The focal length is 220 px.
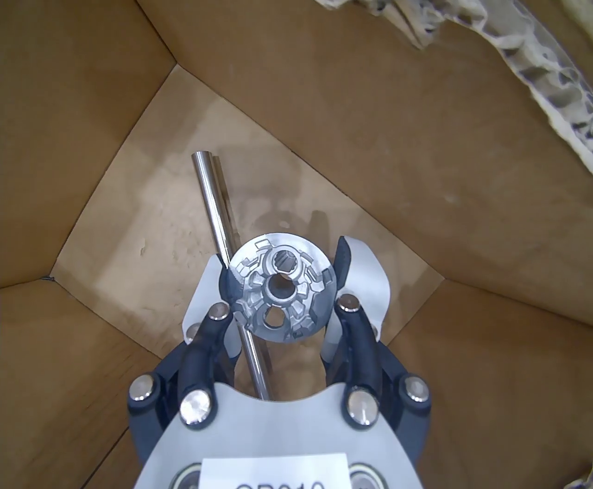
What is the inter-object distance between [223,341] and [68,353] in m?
0.156

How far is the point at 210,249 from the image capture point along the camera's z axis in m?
0.192

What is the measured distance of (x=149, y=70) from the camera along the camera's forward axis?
14.9 centimetres

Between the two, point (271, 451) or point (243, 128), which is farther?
point (243, 128)

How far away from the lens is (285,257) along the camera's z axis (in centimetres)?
10.8

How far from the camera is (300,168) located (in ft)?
0.598

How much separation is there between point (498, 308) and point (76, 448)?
26.7 cm

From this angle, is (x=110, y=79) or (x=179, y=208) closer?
(x=110, y=79)

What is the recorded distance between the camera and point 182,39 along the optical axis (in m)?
0.122

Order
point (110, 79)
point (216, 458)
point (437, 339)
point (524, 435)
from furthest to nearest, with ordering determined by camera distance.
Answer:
point (437, 339)
point (110, 79)
point (524, 435)
point (216, 458)

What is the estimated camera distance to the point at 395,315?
0.658 ft

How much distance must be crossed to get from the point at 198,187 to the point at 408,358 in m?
0.219

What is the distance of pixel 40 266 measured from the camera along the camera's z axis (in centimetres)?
17.4

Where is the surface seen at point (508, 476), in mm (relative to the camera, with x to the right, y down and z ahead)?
(97, 99, 87)

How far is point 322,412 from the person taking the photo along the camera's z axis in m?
0.064

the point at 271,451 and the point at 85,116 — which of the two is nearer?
the point at 271,451

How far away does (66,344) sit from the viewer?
6.20 inches

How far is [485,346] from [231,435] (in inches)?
6.10

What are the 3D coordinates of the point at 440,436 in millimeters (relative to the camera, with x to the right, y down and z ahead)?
(86, 106, 123)

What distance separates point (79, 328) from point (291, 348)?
175 millimetres

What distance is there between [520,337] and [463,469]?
0.076 metres

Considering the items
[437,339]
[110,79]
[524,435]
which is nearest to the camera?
[524,435]

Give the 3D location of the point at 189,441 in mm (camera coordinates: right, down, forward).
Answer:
(-28, 53, 62)
